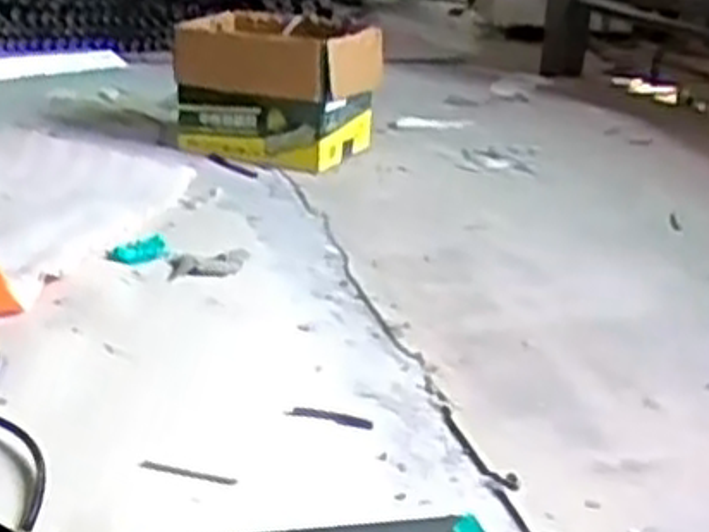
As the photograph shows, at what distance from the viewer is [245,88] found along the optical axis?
2164 mm

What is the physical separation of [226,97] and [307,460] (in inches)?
45.18

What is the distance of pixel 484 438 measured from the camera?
1194mm

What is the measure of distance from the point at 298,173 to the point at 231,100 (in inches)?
7.20

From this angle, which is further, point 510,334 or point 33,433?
point 510,334

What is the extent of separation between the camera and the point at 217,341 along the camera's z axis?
1357 mm

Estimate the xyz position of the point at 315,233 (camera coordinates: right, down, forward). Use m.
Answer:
(-0.063, -0.053, 1.843)

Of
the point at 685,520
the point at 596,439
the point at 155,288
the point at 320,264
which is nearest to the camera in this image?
the point at 685,520

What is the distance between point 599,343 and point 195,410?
1.843 ft

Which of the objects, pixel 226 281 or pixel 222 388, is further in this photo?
pixel 226 281

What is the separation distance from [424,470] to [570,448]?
6.36 inches

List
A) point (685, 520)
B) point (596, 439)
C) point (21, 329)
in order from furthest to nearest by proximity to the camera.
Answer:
point (21, 329) → point (596, 439) → point (685, 520)

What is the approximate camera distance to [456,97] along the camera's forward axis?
283.1 cm

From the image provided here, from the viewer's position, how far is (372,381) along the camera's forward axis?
130.5 centimetres

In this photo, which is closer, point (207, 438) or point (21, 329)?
point (207, 438)

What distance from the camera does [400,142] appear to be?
7.696 feet

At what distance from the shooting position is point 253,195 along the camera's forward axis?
198.1cm

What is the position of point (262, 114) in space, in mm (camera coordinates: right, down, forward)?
(-172, -283, 2127)

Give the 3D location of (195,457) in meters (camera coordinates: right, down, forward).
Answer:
(-0.154, 0.185, 1.089)

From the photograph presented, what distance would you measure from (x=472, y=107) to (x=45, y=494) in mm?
1938

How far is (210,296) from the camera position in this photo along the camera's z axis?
1.479 meters

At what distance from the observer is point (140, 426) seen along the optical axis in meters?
1.116

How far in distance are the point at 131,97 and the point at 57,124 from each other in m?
0.232
